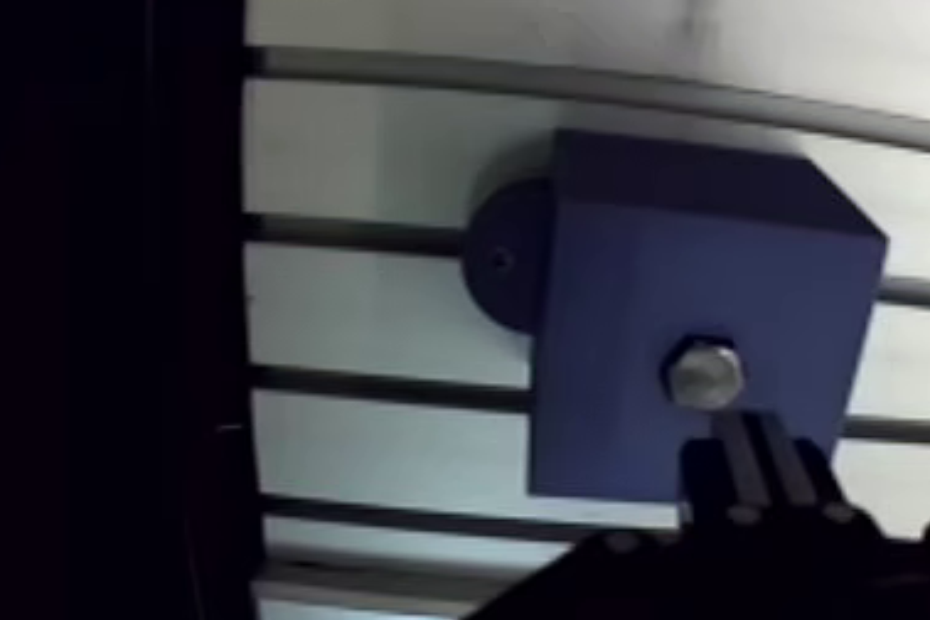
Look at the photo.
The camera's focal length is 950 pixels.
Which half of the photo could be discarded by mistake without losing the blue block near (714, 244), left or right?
left
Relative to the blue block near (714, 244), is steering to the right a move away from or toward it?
toward
